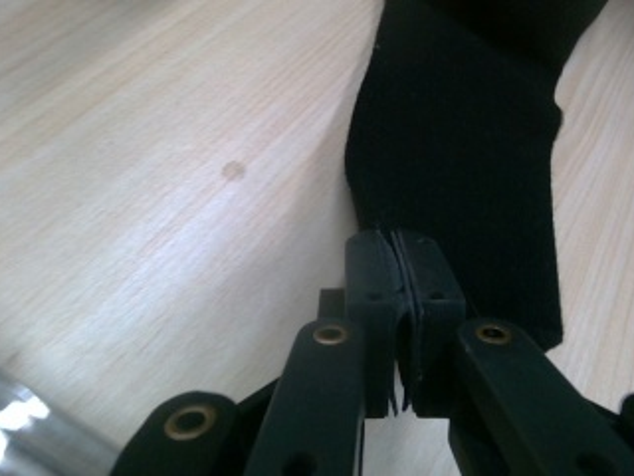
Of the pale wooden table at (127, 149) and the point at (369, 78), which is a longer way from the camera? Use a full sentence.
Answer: Between the point at (369, 78) and the pale wooden table at (127, 149), the one that lies farther from the camera is the point at (369, 78).
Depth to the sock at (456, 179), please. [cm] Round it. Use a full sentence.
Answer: The camera is separated from the sock at (456, 179) by 13 cm.
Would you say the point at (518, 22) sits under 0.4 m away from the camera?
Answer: Yep.
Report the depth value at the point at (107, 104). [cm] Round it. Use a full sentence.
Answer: The point at (107, 104) appears at a camera distance of 12 cm.
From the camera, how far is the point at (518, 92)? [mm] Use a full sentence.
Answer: Seen from the camera, the point at (518, 92) lies at a depth of 166 mm.
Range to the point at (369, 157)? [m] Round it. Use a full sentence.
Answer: The point at (369, 157) sits 0.13 m from the camera.
